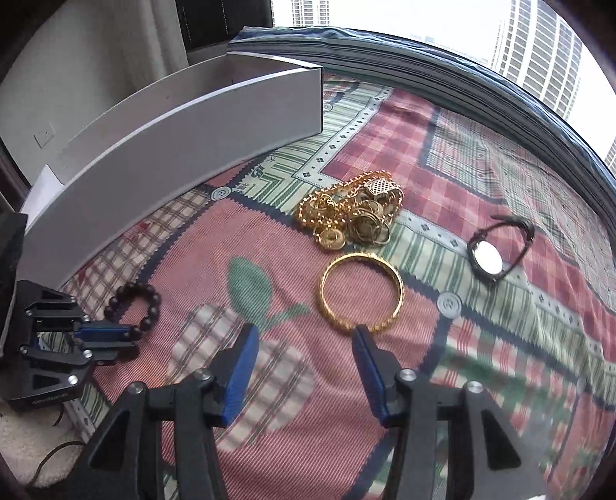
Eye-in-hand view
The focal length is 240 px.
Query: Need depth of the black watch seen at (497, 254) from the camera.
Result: Approximately 17.6 cm.
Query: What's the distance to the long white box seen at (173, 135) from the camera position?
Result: Approximately 18.1 cm.
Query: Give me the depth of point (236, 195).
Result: Approximately 23.2 cm.
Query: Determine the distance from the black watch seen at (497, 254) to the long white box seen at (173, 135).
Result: Approximately 34.1 cm.
